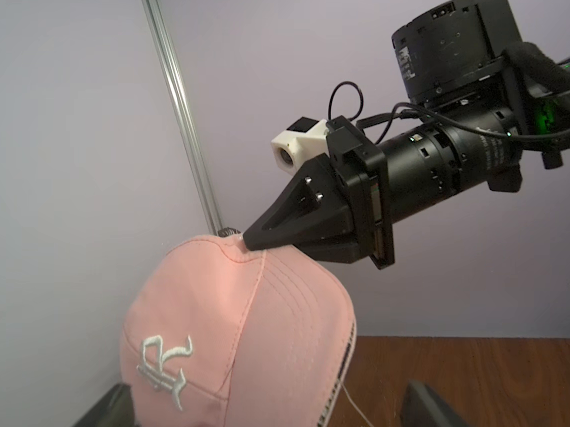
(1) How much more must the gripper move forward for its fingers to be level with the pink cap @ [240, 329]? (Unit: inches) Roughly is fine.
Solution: 3 in.
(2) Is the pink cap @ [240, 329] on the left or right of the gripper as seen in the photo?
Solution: Left.
